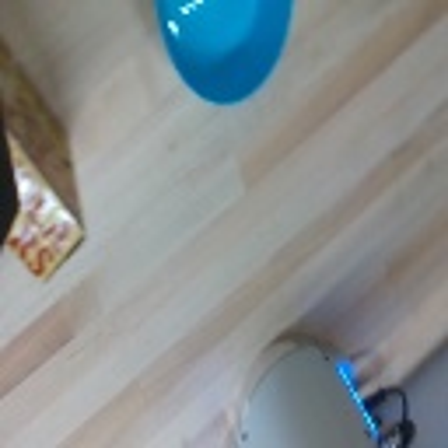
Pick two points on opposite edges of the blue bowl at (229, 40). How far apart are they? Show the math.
Actual size ≈ 9.6 cm
Edges: (169, 52), (281, 52)
Size in pixels = 281 - 169 = 112 px
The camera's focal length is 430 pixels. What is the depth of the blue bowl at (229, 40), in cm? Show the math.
Distance from the camera = focal length × actual size / size in pixels = 430 × 9.6 / 112 = 36.9 cm
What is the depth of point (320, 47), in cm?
41.7
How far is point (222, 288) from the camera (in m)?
0.461
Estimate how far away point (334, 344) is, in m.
0.550
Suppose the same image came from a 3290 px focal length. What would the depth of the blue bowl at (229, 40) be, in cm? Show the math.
Distance from the camera = focal length × actual size / size in pixels = 3290 × 9.6 / 112 = 282.0 cm
